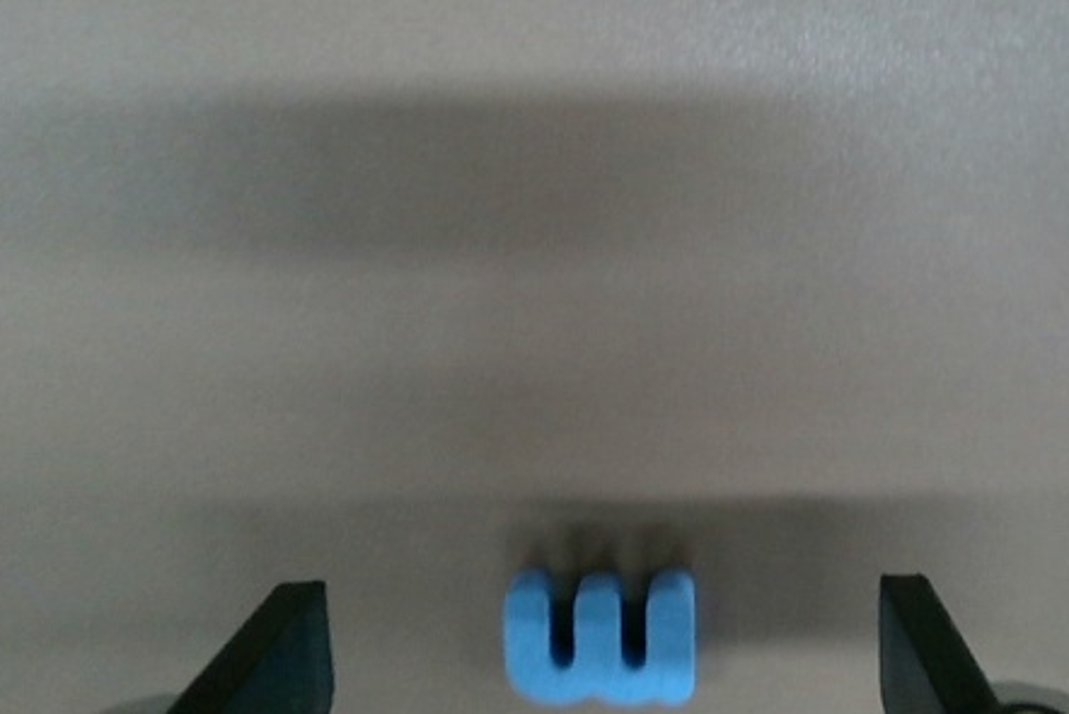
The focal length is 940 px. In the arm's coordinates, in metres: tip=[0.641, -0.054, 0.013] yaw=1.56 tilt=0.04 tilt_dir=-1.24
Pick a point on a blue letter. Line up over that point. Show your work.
Blue letter: at (593, 637)
Where the gripper would land: (612, 550)
Offset right in the image ≈ -0.003 m
Offset up in the image ≈ -0.014 m
Image right, in the arm's axes = (cos(yaw), sin(yaw)) = (cos(1.56), sin(1.56)) = (0.011, 1.000)
Image up, in the arm's axes = (-sin(yaw), cos(yaw)) = (-1.000, 0.011)
Move = offset right × image right + offset up × image up = -0.003 × (0.011, 1.000) + (-0.014) × (-1.000, 0.011) = (0.014, -0.003) m
New position = tip + move = (0.641, -0.054) + (0.014, -0.003) = (0.655, -0.057) m
Distance to move = √(0.014² + (-0.003)²) = 0.014 m
Lined up before the move (within 0.02 m)? 0.014 < 0.02, so yes
